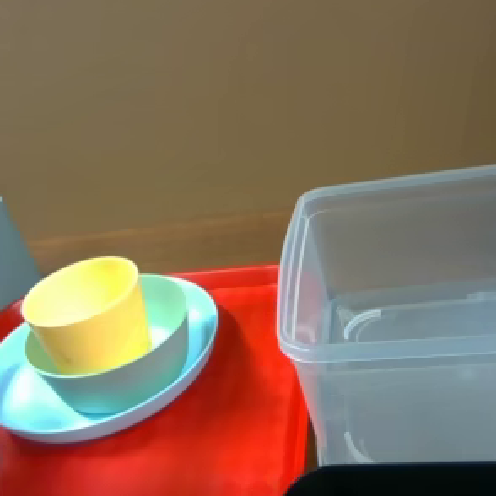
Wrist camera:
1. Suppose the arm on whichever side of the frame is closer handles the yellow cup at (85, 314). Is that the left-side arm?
yes
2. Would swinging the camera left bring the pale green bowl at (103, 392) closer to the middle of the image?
yes
